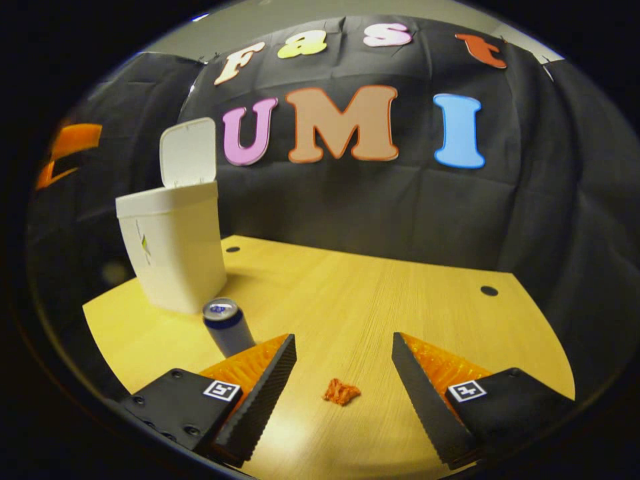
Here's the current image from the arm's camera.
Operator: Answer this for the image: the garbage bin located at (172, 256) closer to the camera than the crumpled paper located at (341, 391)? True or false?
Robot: false
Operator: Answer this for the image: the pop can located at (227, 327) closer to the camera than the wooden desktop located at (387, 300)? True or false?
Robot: true
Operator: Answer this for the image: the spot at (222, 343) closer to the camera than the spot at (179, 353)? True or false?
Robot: true
